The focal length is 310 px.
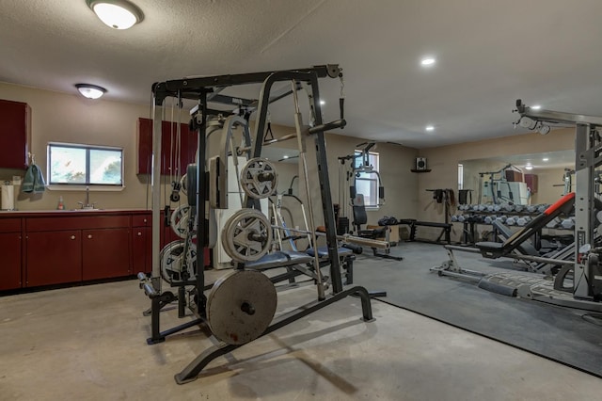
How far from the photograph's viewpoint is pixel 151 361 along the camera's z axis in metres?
2.15

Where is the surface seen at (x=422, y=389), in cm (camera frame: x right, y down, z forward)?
(72, 111, 184)

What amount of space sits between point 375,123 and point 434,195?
350 centimetres

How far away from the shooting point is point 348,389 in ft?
6.03

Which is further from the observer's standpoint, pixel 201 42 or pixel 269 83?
pixel 201 42

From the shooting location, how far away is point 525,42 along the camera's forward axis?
2.99 metres

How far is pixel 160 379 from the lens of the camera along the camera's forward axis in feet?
6.35

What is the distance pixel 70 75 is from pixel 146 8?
203 centimetres

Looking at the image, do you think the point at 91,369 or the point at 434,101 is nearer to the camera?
the point at 91,369

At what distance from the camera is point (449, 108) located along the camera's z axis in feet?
17.0

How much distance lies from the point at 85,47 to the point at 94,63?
385 mm

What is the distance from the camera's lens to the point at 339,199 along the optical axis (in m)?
7.33

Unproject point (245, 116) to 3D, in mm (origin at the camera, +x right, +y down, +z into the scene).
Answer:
(-557, -838, 3109)

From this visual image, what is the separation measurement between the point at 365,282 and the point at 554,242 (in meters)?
4.07

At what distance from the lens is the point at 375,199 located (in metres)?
8.32

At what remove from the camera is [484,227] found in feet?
25.7

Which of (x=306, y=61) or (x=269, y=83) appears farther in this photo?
(x=306, y=61)

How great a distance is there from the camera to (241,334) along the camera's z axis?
2.03m

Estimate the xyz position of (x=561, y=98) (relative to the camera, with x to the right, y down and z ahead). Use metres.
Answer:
(3.79, -1.49, 4.55)

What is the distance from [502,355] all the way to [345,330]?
1.15 m

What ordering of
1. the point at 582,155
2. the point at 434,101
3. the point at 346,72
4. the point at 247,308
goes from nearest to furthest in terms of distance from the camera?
the point at 247,308 → the point at 582,155 → the point at 346,72 → the point at 434,101

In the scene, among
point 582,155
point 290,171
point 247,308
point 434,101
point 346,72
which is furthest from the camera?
point 290,171

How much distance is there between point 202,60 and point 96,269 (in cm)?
299
